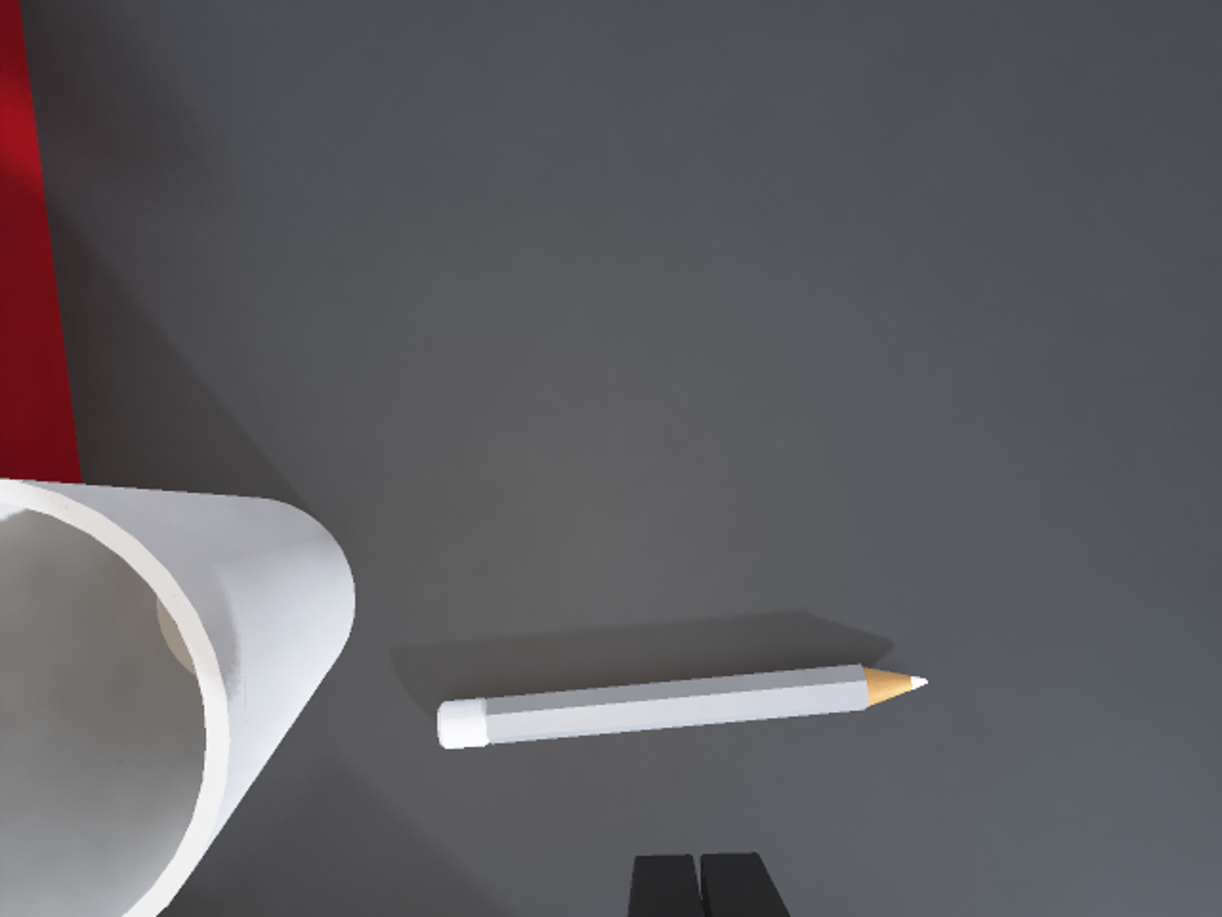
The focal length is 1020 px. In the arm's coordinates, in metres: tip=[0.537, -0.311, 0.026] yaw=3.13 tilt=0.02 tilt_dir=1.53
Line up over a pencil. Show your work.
Pencil: pixel (667, 703)
Going straight down, the gripper lands at: (668, 727)
Error right in the image ~ 0.000 m
Error up in the image ~ 0.008 m
Image right, in the arm's axes = (cos(yaw), sin(yaw)) = (cos(3.13), sin(3.13)) = (-1.000, 0.012)
Image up, in the arm's axes = (-sin(yaw), cos(yaw)) = (-0.012, -1.000)
Move = error right * image right + error up * image up = 0.000 * (-1.000, 0.012) + 0.008 * (-0.012, -1.000) = (0.000, -0.008) m
New position = tip + move = (0.537, -0.311) + (0.000, -0.008) = (0.537, -0.319) m
Distance to move = sqrt(0.000**2 + (-0.008)**2) = 0.008 m
Already lined up (within 0.02 m)? 0.008 < 0.02, so yes
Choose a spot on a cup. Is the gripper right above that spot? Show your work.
Cup: pixel (134, 681)
Going straight down, the gripper lands at: (668, 727)
Error right in the image ~ -0.112 m
Error up in the image ~ 0.020 m
Image right, in the arm's axes = (cos(yaw), sin(yaw)) = (cos(3.13), sin(3.13)) = (-1.000, 0.012)
Image up, in the arm's axes = (-sin(yaw), cos(yaw)) = (-0.012, -1.000)
Move = error right * image right + error up * image up = -0.112 * (-1.000, 0.012) + 0.020 * (-0.012, -1.000) = (0.112, -0.021) m
New position = tip + move = (0.537, -0.311) + (0.112, -0.021) = (0.649, -0.332) m
Distance to move = sqrt(0.112**2 + (-0.021)**2) = 0.114 m
Lined up (within 0.02 m)? 0.114 >= 0.02, so no
